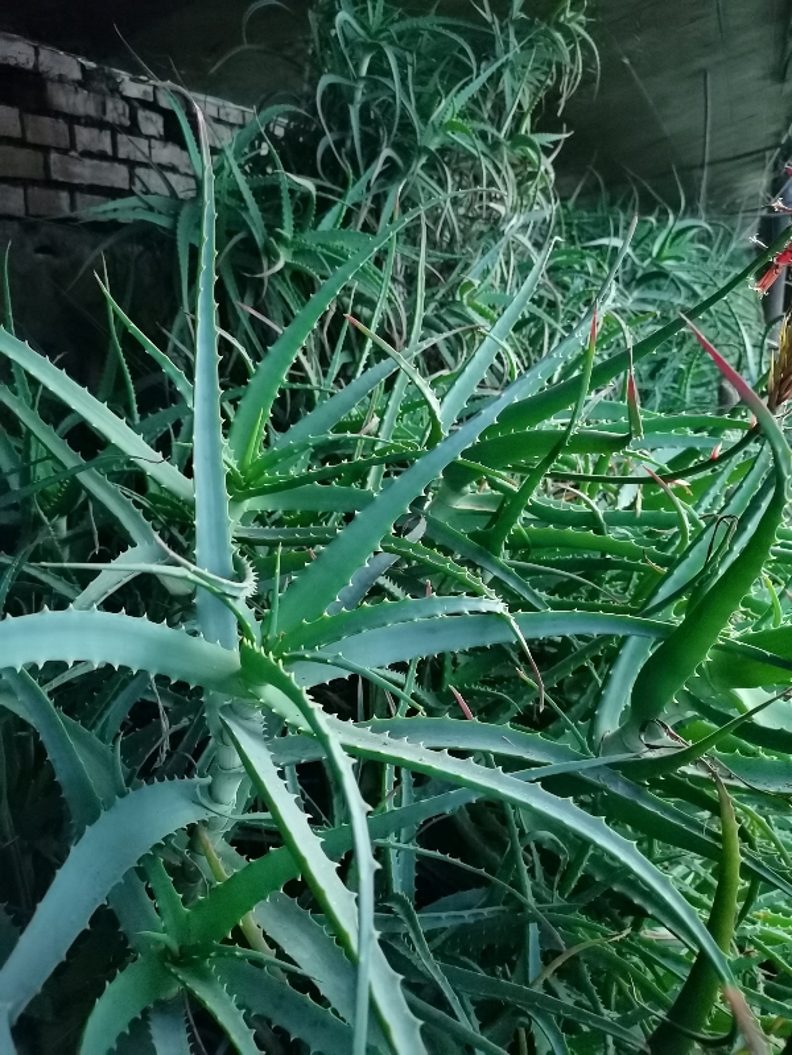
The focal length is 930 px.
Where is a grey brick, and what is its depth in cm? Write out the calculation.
Position in the image: (89, 172)
Opposite edges: (50, 165), (128, 178)
Size in pixels = sqrt((128 - 50)**2 + (178 - 165)**2) = 79 px
Physical size ~ 20.0 cm
Depth = focal length * physical size / size in pixels = 930 * 20.0 / 79 = 235.4 cm
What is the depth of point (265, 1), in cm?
243.7
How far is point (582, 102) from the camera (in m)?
3.246
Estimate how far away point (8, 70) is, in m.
2.163
